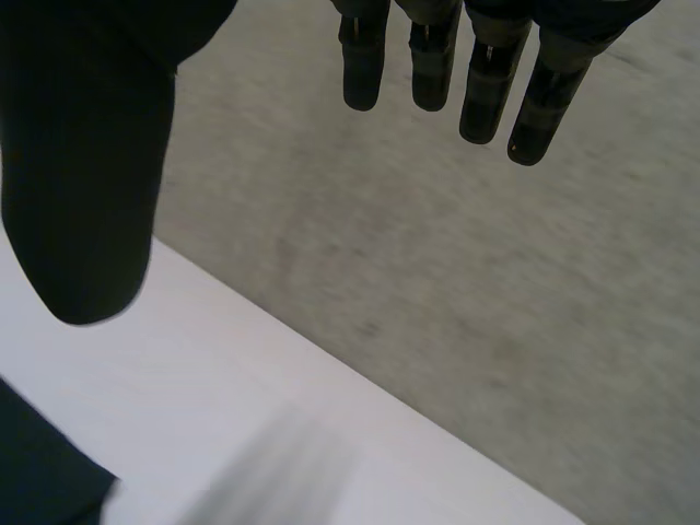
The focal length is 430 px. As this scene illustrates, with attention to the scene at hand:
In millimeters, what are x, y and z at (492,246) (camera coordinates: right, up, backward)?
(208, 17, -610)

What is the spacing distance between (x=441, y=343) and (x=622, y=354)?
0.24 meters

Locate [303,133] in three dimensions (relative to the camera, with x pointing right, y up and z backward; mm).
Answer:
(-66, 193, -665)

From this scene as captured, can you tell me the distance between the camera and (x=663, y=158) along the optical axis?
1.769 ft

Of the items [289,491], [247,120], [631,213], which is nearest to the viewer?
[289,491]

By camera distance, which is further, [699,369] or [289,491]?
[699,369]

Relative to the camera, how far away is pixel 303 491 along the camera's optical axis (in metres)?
0.41

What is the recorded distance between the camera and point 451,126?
605 mm

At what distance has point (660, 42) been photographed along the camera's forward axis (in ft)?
1.72

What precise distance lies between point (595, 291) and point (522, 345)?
0.12 m

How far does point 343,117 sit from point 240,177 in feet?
0.64

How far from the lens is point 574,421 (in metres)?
0.61

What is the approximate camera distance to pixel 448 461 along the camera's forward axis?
591mm

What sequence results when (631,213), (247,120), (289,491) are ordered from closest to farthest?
(289,491) → (631,213) → (247,120)

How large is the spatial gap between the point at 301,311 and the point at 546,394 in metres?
0.39

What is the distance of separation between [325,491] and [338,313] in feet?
0.97

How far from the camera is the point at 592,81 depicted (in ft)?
1.80

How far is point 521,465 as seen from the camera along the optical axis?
640 mm

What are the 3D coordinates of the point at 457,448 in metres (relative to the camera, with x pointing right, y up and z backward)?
(0.164, -0.279, -0.630)

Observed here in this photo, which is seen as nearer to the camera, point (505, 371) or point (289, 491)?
point (289, 491)

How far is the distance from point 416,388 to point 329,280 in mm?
215

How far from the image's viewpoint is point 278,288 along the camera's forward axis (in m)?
0.71

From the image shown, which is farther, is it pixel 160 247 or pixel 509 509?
pixel 160 247
